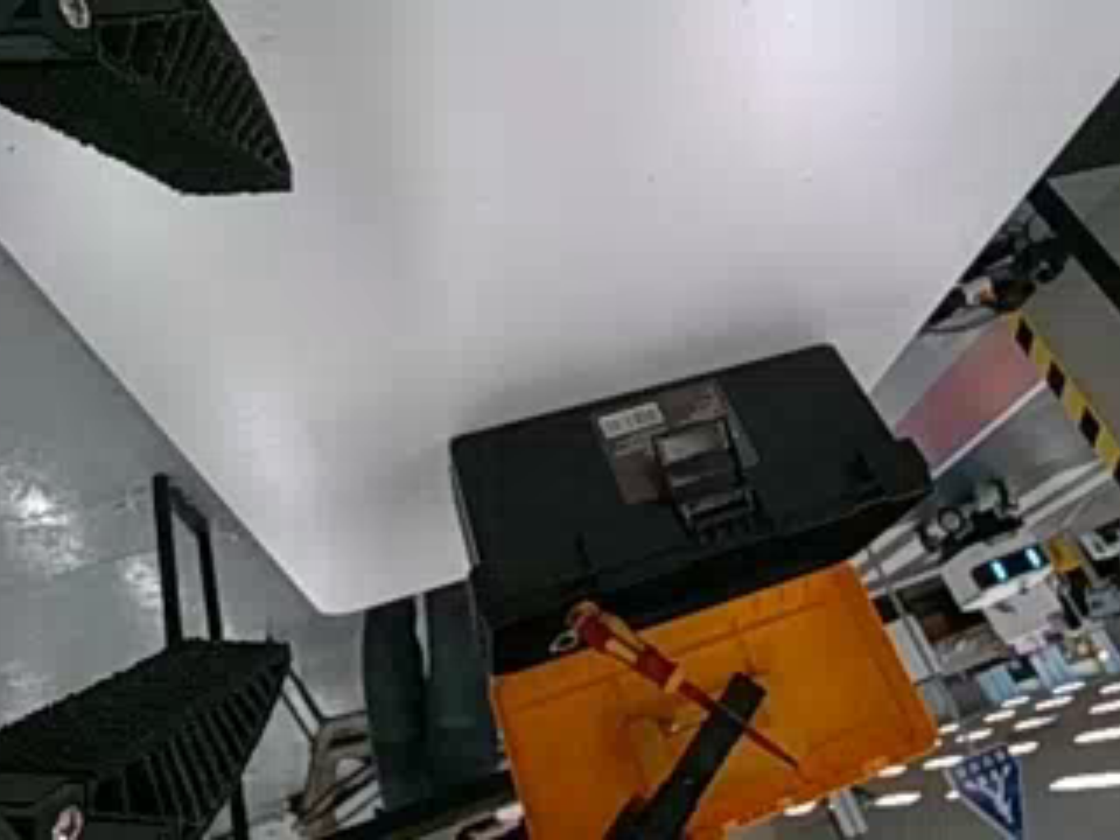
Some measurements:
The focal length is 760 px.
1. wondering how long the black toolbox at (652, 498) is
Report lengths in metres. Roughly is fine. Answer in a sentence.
It's about 0.34 meters long.
